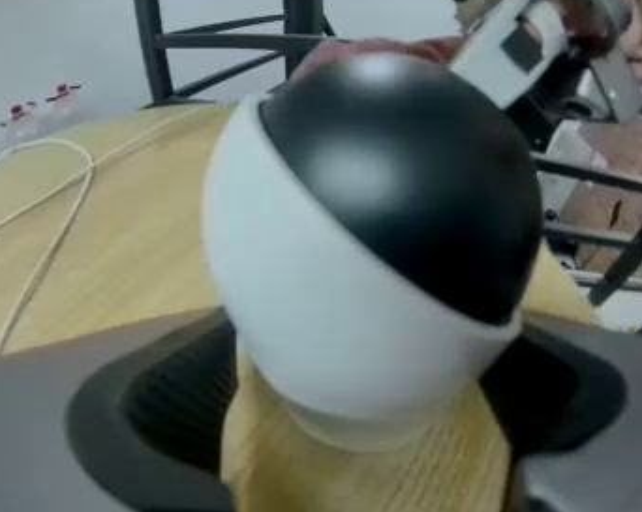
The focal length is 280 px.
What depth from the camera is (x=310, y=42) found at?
0.442m

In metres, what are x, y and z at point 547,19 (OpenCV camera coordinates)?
(0.115, -0.113, 0.081)

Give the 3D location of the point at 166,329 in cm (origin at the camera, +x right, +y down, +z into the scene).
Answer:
(-3.8, 1.9, 6.9)

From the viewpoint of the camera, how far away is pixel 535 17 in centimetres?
8.1

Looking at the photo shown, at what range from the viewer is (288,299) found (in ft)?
0.276

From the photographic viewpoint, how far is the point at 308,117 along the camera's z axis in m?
0.066

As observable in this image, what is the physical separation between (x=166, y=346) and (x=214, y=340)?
0.51 inches

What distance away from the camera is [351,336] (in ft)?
0.267

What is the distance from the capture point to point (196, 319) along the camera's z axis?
0.074 meters

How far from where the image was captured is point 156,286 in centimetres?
14.6

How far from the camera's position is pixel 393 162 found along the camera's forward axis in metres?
0.056

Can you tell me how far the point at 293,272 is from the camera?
3.13 inches

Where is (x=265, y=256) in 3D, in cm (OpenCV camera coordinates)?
(-1.6, 0.0, 8.2)
